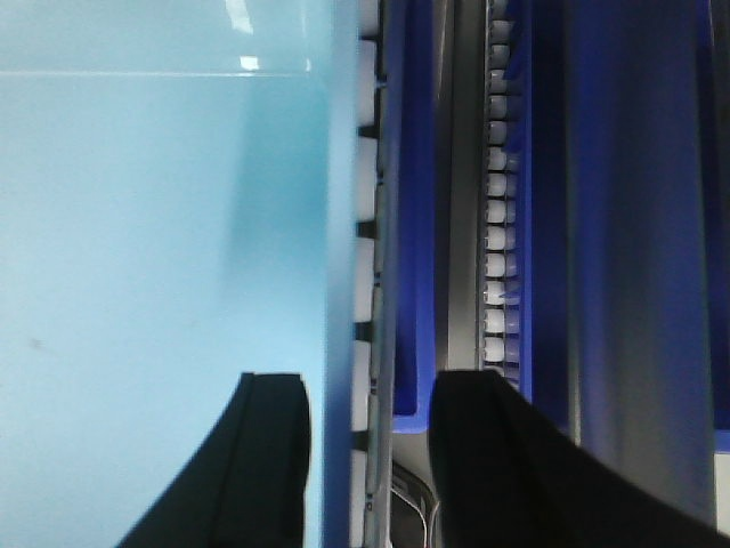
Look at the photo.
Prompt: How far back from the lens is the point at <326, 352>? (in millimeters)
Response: approx. 103 millimeters

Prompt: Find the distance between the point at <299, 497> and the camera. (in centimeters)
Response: approx. 9.1 centimeters

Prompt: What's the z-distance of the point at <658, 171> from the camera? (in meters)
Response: approx. 0.181 meters

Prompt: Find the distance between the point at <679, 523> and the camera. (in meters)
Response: approx. 0.064 meters

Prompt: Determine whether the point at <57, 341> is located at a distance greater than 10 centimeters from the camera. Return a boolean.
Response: true

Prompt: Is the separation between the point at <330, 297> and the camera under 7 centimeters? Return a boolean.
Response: false

